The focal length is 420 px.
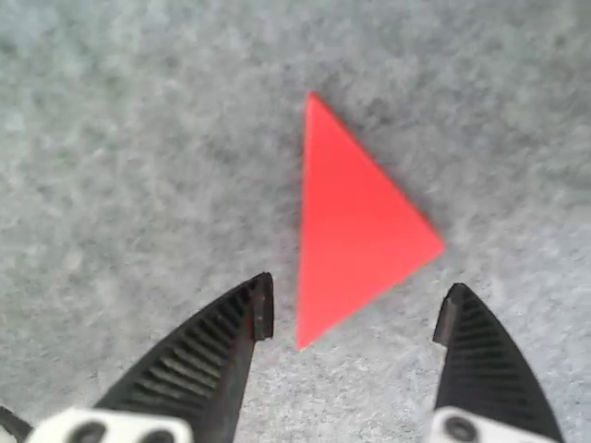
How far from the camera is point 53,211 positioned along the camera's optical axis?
149mm

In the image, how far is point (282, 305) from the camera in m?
0.166

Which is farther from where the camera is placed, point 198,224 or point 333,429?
point 333,429

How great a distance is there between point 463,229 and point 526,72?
0.054 m

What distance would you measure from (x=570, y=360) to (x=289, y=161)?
0.141 m

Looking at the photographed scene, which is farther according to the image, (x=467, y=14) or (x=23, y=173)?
(x=23, y=173)

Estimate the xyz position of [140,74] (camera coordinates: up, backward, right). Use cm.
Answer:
(4.4, -13.1, -4.6)

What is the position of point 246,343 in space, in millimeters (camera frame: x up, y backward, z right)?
(-32, -106, -11)

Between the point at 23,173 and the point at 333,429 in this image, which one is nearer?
the point at 23,173

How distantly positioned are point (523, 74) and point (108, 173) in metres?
0.136

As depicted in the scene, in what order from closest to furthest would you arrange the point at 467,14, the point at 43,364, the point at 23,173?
1. the point at 467,14
2. the point at 23,173
3. the point at 43,364

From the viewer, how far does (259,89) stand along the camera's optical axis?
0.131 meters

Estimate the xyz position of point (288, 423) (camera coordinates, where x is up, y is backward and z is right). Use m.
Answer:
(-0.095, -0.194, -0.001)

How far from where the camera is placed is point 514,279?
156 millimetres

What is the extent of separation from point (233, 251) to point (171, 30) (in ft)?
0.250

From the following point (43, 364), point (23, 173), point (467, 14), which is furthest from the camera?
point (43, 364)

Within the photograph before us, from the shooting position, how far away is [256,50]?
0.415ft

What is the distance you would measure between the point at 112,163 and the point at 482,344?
12.4 cm

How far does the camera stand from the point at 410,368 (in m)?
0.177

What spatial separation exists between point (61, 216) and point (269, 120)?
0.270 feet

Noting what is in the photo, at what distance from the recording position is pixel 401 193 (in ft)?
0.473

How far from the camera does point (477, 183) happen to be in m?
0.141

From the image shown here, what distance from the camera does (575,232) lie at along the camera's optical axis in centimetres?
14.7
